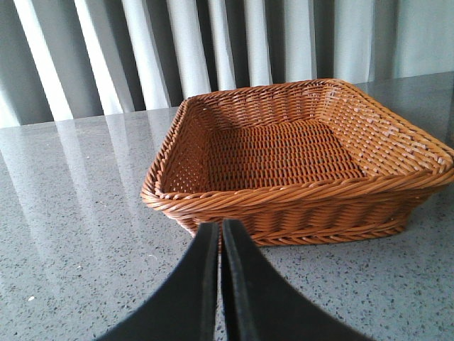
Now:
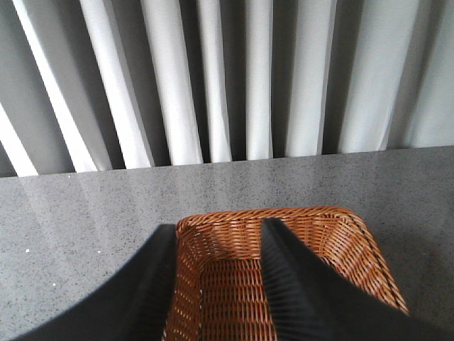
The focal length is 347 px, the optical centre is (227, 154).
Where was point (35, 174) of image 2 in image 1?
[70, 117]
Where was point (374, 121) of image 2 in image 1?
[360, 51]
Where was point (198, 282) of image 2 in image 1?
[207, 140]
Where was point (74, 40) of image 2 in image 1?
out of view
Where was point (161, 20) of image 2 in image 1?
out of view
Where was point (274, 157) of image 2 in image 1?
hidden
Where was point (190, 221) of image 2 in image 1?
[198, 97]
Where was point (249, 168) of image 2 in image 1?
hidden
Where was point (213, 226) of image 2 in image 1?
[219, 101]
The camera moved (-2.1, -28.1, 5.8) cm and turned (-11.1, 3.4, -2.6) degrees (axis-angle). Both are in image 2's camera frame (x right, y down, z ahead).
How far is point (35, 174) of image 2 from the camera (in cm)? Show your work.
In image 1: (70, 117)
Lens distortion: small
With the camera's turn undone = (70, 117) rotated by (11.1, -3.4, 2.6) degrees = (40, 36)
Shift in y = 36 - 174 = -138 px
Pixels from centre = 36 - 154 = -118 px
Depth = (focal length * move down - pixels from centre * move ahead) / shift = (347 * (-28.1) - (-118) * 5.8) / (-138) = (-9750.7 - (-684.4)) / (-138) = -9066.3 / (-138) = 65.7 cm
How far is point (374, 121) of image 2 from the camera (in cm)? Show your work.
In image 1: (360, 51)
Lens distortion: small
With the camera's turn undone = (360, 51) rotated by (11.1, -3.4, 2.6) degrees = (353, -18)
Shift in y = -18 - 121 = -139 px
Pixels from centre = -18 - 154 = -172 px
Depth = (focal length * move down - pixels from centre * move ahead) / shift = (347 * (-28.1) - (-172) * 5.8) / (-139) = (-9750.7 - (-997.6)) / (-139) = -8753.1 / (-139) = 63.0 cm
